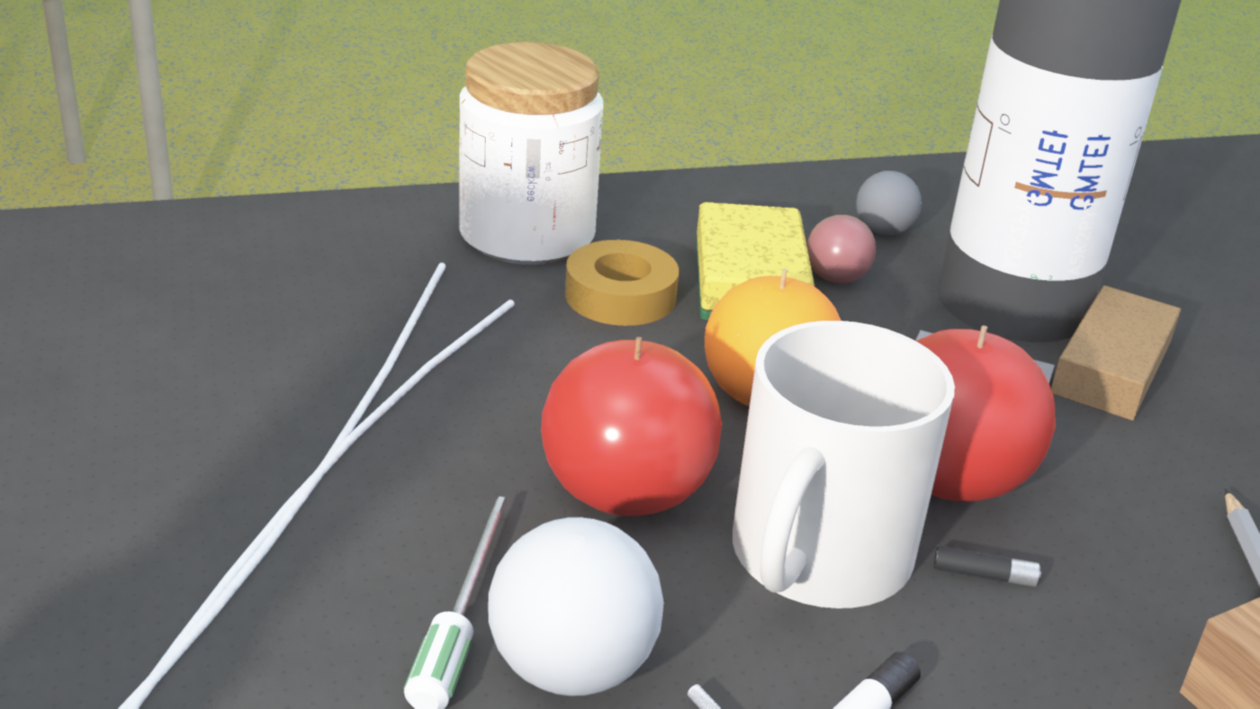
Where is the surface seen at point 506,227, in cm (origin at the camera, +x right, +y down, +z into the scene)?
(-7.0, -7.2, 81.1)

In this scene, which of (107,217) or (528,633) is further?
(107,217)

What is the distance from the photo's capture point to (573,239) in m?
0.827

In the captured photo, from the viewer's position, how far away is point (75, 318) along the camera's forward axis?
0.749 meters

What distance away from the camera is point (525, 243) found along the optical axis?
0.815 metres

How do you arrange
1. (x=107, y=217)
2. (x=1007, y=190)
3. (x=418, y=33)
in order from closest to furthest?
(x=1007, y=190), (x=107, y=217), (x=418, y=33)

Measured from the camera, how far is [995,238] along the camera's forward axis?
2.534 ft

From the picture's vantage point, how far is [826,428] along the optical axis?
555mm

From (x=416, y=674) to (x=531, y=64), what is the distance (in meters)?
0.391

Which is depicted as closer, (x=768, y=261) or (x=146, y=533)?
(x=146, y=533)

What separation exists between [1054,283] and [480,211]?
32.1 centimetres

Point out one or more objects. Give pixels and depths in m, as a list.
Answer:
- ball [888, 202]: 0.865 m
- box [1115, 352]: 0.747 m

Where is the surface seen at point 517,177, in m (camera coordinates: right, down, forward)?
(-0.063, -0.098, 0.793)

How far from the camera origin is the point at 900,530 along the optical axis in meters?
0.588

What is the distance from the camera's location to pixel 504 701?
21.47 inches

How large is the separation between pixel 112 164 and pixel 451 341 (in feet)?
5.669

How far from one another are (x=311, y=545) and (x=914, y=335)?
1.174ft

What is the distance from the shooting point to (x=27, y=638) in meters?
0.556
